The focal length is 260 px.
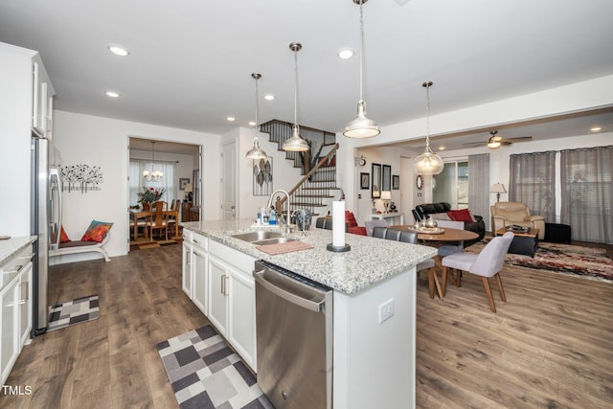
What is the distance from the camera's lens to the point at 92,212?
472cm

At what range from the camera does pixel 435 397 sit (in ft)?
5.24

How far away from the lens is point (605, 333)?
2277 mm

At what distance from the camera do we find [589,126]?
5.46 metres

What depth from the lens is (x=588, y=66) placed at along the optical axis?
2777 millimetres

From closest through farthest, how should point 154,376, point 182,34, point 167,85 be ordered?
point 154,376
point 182,34
point 167,85

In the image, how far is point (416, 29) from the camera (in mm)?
2166

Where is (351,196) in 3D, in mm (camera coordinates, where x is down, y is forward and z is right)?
(-176, 5934, 1043)

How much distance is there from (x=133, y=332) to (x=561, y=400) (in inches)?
125

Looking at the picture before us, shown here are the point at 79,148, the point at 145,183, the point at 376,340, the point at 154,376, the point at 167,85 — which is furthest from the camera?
the point at 145,183

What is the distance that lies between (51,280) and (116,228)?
2693 millimetres

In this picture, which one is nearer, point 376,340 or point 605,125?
point 376,340

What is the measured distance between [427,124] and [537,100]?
55.7 inches

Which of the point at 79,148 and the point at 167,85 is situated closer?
the point at 167,85

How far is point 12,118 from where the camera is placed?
2049 mm

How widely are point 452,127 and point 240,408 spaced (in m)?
4.67

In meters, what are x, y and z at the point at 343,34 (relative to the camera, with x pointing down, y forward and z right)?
(-1.46, 2.22, 0.32)

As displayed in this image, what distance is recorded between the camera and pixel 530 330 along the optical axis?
2336 mm

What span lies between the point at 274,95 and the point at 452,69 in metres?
2.21

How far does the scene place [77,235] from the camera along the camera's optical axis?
4613mm

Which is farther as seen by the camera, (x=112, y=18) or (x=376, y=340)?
(x=112, y=18)

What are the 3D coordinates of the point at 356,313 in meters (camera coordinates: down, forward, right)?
(0.47, 1.13, 0.22)

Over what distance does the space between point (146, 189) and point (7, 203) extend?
6487 mm
